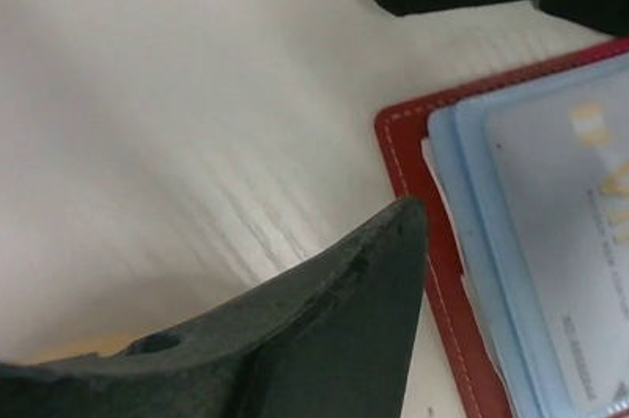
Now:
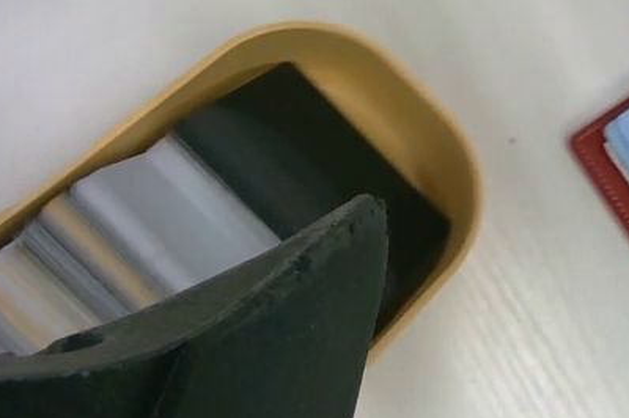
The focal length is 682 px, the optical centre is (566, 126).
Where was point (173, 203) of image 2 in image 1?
out of view
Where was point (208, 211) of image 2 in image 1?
out of view
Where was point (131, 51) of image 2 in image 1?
out of view
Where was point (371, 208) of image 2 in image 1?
on the gripper
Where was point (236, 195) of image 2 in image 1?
out of view
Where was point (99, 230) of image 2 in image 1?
out of view
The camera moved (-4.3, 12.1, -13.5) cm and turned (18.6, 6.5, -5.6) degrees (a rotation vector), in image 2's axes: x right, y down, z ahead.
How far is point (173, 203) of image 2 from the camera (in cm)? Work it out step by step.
Match in image 1: out of view, so can't triangulate
Depth by eye: about 19.3 cm
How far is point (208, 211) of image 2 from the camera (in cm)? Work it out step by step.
Match in image 1: out of view, so can't triangulate
Depth by eye: about 19.6 cm
